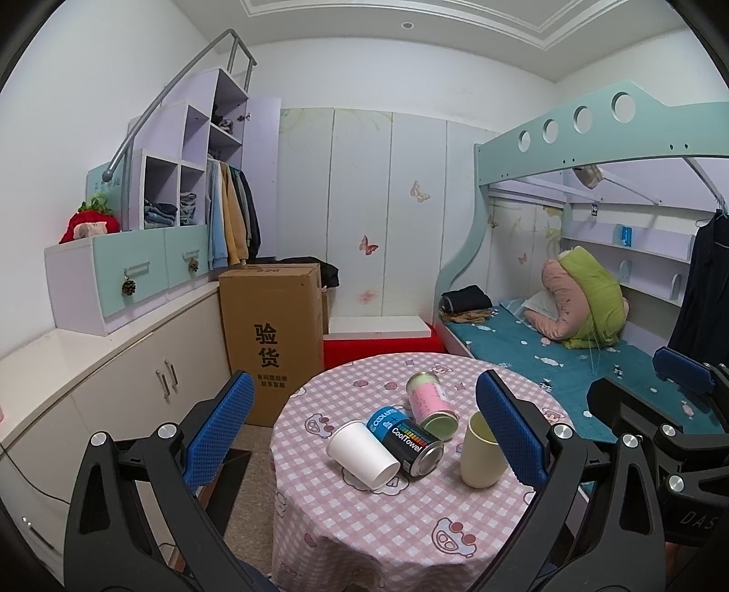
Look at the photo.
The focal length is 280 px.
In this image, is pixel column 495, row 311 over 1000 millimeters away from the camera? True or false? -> True.
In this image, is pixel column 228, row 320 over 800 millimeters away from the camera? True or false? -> True.
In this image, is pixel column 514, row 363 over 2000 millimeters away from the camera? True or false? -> False.
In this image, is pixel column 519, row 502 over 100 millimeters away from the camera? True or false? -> True.
